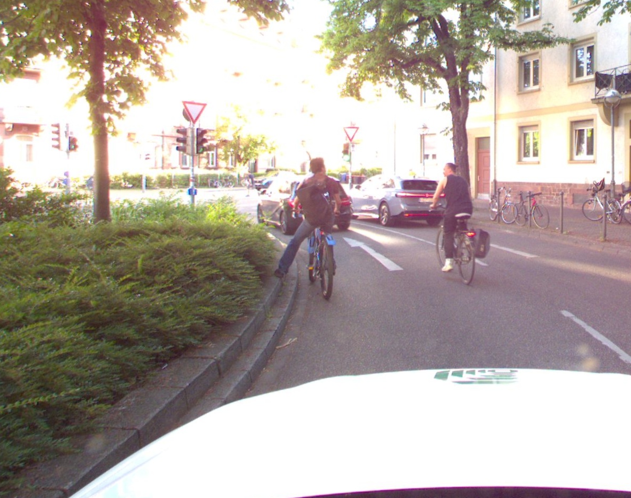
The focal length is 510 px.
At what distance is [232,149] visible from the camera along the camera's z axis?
5247 centimetres

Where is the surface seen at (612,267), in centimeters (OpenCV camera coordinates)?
(480, 39, 761)

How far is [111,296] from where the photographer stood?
4.30m

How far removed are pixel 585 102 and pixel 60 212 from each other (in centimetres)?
1613

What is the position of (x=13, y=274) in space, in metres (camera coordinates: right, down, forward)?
(-2.35, 0.15, 5.26)

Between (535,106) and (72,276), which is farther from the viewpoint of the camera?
(535,106)

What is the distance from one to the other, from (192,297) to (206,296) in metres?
0.10

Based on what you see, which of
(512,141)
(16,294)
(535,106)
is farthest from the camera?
(512,141)

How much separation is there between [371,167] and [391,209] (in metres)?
54.9

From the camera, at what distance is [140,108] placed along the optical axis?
37.5 feet

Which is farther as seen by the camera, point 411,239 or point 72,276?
point 411,239

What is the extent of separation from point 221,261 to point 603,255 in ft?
22.8

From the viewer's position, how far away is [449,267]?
7.42 m

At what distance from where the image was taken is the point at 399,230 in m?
13.8

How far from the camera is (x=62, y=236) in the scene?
22.2 ft

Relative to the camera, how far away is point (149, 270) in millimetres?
5278

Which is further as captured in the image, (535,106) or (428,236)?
(535,106)

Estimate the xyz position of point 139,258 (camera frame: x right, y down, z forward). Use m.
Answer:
(-1.50, 0.05, 5.47)

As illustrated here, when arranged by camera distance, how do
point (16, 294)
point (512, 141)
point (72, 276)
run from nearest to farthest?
1. point (16, 294)
2. point (72, 276)
3. point (512, 141)

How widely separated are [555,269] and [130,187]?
4102 cm

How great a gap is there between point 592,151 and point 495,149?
543 centimetres

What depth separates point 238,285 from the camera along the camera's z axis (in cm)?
547

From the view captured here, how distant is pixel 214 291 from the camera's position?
5.06m
